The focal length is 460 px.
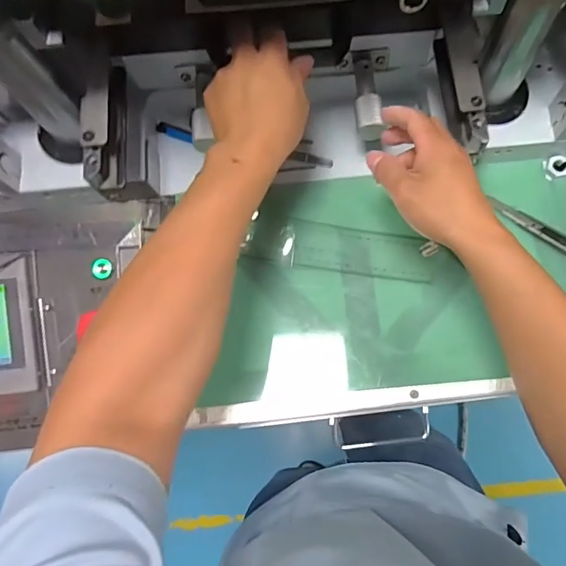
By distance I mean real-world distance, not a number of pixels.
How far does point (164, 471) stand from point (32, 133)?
40.1cm

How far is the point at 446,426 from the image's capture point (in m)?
1.327

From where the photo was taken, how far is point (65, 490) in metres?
0.243

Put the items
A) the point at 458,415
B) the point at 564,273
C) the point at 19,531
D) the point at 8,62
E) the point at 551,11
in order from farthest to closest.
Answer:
the point at 458,415
the point at 564,273
the point at 8,62
the point at 551,11
the point at 19,531

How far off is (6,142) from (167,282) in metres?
0.306

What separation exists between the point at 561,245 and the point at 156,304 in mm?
407

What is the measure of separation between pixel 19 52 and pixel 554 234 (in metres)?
0.517

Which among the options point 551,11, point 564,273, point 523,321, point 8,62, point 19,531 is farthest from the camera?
point 564,273

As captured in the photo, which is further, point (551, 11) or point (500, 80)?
point (500, 80)

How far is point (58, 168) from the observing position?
1.761ft

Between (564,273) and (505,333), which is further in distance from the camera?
(564,273)

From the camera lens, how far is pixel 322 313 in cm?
48.0

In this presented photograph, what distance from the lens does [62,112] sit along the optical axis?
480mm

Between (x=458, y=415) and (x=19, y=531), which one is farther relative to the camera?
(x=458, y=415)

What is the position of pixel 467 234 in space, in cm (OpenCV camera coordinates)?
(14.3, -3.7, 34.2)

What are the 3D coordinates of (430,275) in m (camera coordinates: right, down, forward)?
(0.158, -0.007, 0.473)

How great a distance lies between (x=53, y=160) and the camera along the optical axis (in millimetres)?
536

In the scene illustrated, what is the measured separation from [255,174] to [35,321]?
0.323 meters

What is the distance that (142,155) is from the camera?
0.510 m

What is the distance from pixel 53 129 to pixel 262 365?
0.315 m

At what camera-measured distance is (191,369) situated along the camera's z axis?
1.068 ft

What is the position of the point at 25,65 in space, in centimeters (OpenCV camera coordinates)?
(-21.0, -18.0, 42.2)

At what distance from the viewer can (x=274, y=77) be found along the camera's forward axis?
1.276ft
